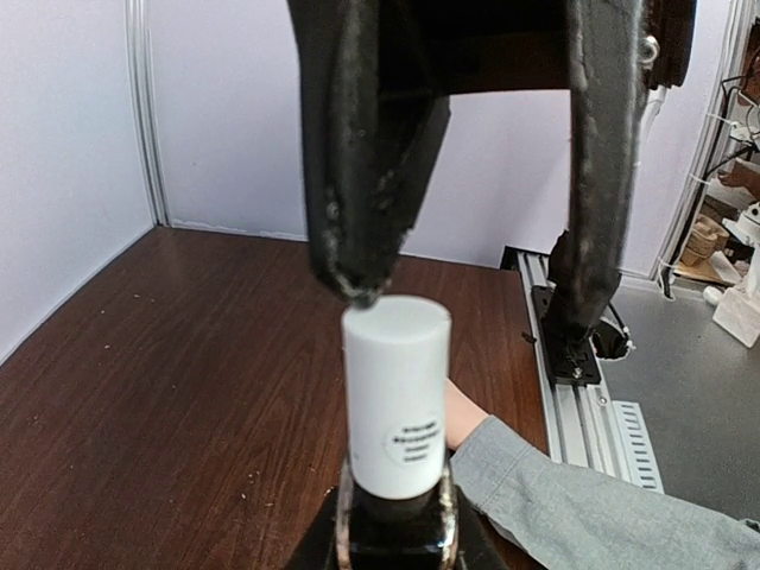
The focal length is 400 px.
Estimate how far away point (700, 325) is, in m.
0.547
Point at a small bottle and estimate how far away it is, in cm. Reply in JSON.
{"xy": [397, 495], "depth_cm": 5.9}
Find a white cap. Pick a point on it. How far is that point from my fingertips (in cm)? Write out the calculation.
Where the fingertips would meet: at (394, 504), depth ~ 9.3 cm
White cap: at (397, 339), depth ~ 5.1 cm
Ahead = object depth - fingertip depth = 5.1 - 9.3 = -4.2 cm
Right of the fingertips ~ 0.0 cm
Down from the fingertips ~ -4.8 cm
Distance = sqrt(ahead**2 + right**2 + down**2) = sqrt((-4.2)**2 + 0.0**2 + (-4.8)**2) = 6.4 cm
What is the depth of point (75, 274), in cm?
54.0
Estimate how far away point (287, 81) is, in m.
0.576
